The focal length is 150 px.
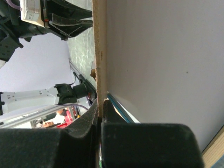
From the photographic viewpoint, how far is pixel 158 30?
0.784 feet

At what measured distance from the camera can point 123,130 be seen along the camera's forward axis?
0.033 meters

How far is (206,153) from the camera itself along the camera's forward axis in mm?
228

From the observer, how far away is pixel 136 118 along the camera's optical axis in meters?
0.392

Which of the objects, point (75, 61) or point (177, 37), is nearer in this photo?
point (177, 37)

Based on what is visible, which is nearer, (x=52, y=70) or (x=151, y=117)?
(x=151, y=117)

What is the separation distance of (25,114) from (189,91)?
90.0 centimetres

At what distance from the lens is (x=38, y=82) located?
882mm

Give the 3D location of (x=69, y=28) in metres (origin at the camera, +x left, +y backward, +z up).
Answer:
(0.107, -0.374, 0.138)

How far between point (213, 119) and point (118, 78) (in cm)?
24.8

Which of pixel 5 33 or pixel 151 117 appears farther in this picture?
pixel 5 33

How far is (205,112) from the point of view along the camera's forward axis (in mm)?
211

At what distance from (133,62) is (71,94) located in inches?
15.64

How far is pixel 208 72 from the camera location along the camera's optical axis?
190mm

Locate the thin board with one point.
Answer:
[100,52]

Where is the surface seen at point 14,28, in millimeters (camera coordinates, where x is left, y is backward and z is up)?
(240, -365, 135)

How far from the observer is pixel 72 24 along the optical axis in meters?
0.356

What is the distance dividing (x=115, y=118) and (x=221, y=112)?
0.548ft
